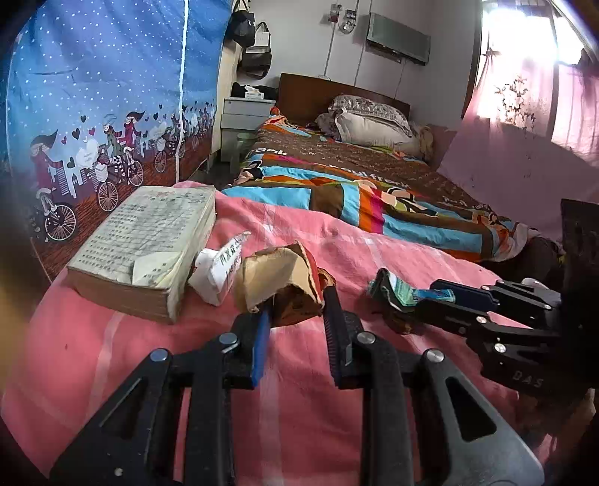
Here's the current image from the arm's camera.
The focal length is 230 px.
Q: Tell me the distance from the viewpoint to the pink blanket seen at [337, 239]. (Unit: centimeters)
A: 22.3 cm
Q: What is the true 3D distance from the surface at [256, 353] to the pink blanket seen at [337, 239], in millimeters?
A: 164 mm
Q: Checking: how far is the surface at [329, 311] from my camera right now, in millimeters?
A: 96 mm
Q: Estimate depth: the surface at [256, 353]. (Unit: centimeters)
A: 7.4 cm
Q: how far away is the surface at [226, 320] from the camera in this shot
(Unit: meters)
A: 0.131 m
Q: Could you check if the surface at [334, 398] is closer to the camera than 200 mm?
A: yes
